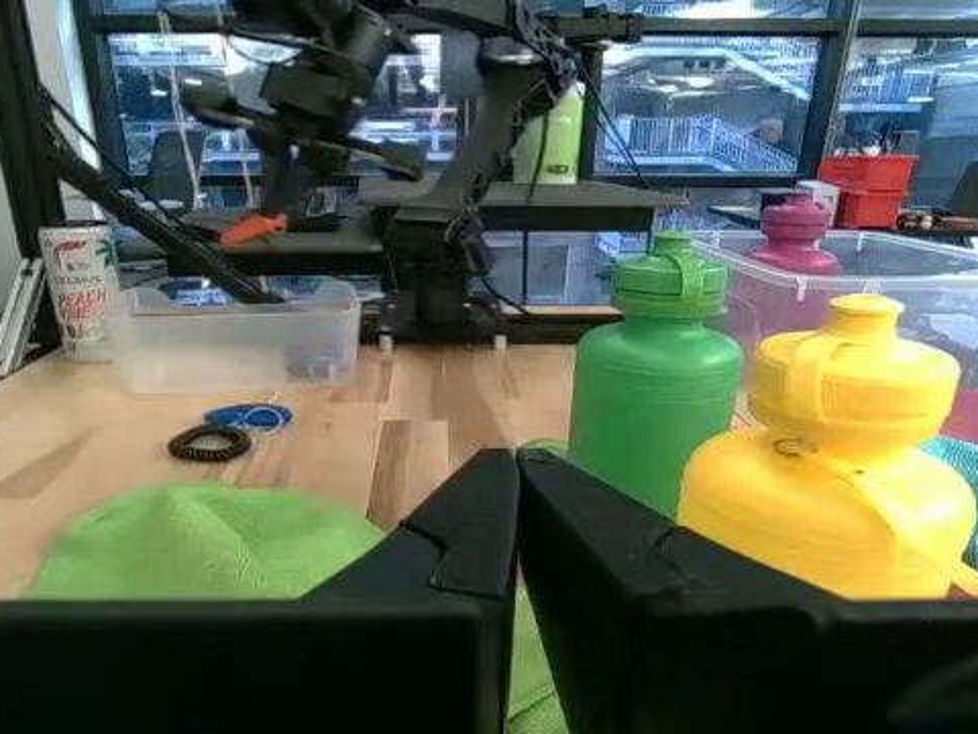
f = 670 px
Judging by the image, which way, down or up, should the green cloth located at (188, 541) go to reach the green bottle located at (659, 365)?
up
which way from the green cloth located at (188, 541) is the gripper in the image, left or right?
right
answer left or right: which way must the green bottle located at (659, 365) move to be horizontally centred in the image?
left
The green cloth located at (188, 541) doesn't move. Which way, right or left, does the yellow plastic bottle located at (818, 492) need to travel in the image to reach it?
left
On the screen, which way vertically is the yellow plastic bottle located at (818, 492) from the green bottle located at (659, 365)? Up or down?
down
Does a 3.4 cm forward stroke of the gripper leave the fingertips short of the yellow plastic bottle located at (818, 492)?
Yes.
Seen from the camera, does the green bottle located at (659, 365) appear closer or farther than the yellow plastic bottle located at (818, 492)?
farther
